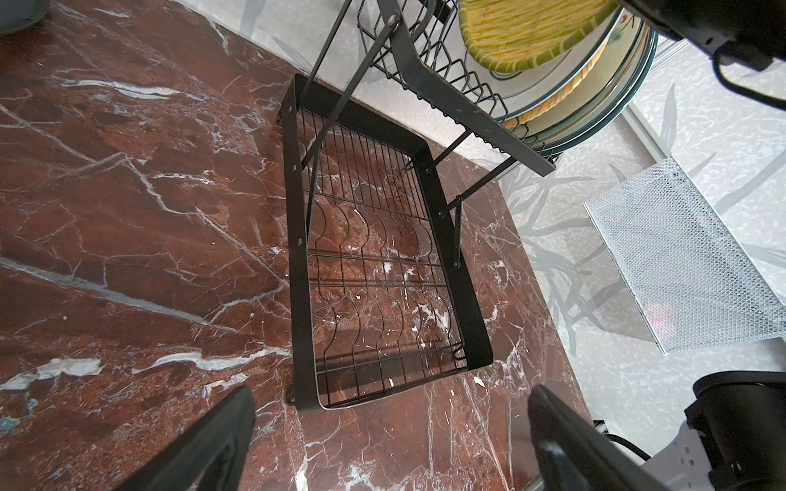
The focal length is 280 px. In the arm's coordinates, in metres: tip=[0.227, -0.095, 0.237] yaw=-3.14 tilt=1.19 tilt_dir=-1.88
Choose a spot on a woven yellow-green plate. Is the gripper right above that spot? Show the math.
Woven yellow-green plate: at (522, 34)
Spot straight below the gripper: (232, 430)
Gap right in the image ≈ 0.095 m
Gap up in the image ≈ 0.283 m
Image right, in the arm's axes = (cos(yaw), sin(yaw)) = (cos(-3.14), sin(-3.14)) = (-1.000, -0.002)
Image up, in the arm's axes = (-sin(yaw), cos(yaw)) = (0.002, -1.000)
Move = gap right * image right + gap up * image up = 0.095 * (-1.000, -0.002) + 0.283 * (0.002, -1.000) = (-0.094, -0.283) m
Target = tip + move = (0.227, -0.095) + (-0.094, -0.283) = (0.133, -0.378) m
Length of the move = sqrt((-0.094)^2 + (-0.283)^2) = 0.298 m
Lined up (within 0.02 m)? 0.298 >= 0.02, so no
